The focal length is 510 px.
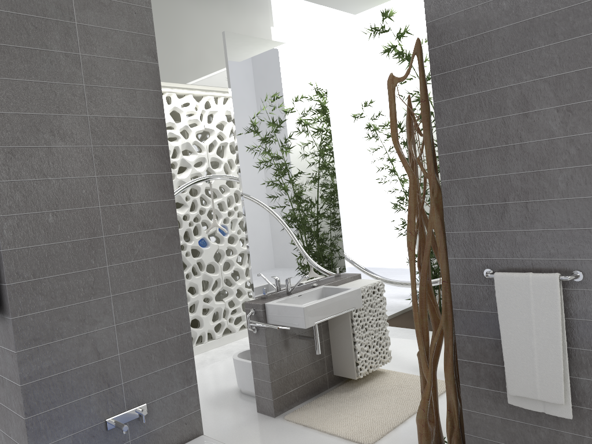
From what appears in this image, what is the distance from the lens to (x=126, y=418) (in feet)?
7.54

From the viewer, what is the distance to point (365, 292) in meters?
4.17

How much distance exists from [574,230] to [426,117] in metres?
0.97

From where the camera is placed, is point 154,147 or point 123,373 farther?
point 154,147

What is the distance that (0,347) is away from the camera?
213 cm

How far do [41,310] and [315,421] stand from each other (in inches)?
85.8

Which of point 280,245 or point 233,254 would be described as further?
point 233,254

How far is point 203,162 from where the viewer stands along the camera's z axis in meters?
6.33

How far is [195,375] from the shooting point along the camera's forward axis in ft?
8.47

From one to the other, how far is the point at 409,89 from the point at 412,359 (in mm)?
4121

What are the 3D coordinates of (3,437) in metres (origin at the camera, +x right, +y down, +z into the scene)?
(-1.29, 0.95, 2.25)

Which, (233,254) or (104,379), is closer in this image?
(104,379)

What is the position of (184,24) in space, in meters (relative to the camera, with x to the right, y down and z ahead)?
(-1.24, -2.19, 5.69)

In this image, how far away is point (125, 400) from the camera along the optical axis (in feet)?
7.58

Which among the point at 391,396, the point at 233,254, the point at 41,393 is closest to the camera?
the point at 41,393

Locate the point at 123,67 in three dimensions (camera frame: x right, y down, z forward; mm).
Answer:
(-798, -715, 2371)

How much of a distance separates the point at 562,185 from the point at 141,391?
210cm

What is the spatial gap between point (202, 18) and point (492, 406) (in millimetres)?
5072

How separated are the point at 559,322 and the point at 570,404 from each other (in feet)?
1.25

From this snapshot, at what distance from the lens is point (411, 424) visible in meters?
3.43

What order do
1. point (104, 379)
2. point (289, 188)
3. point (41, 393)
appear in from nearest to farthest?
point (41, 393) → point (104, 379) → point (289, 188)

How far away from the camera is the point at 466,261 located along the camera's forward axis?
2.58m

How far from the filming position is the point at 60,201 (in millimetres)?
2140
